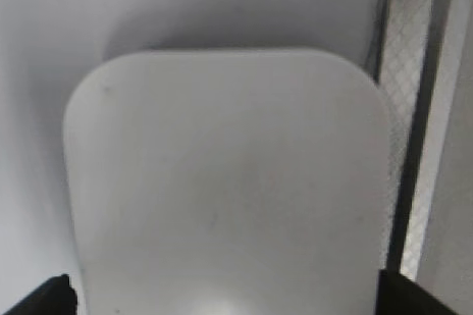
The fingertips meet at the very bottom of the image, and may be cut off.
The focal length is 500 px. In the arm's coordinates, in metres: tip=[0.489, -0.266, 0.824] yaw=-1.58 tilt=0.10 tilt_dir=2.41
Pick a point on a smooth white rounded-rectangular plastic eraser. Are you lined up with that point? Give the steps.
Smooth white rounded-rectangular plastic eraser: at (224, 252)
Going straight down, the gripper lands at: (221, 306)
Error right in the image ≈ 0.001 m
Error up in the image ≈ 0.022 m
Image right, in the arm's axes = (cos(yaw), sin(yaw)) = (cos(-1.58), sin(-1.58)) = (-0.009, -1.000)
Image up, in the arm's axes = (-sin(yaw), cos(yaw)) = (1.000, -0.009)
Move = error right * image right + error up * image up = 0.001 * (-0.009, -1.000) + 0.022 * (1.000, -0.009) = (0.022, -0.001) m
New position = tip + move = (0.489, -0.266) + (0.022, -0.001) = (0.511, -0.267) m
Distance to move = sqrt(0.022^2 + (-0.001)^2) = 0.022 m
Lined up (within 0.02 m)? 0.022 >= 0.02, so no
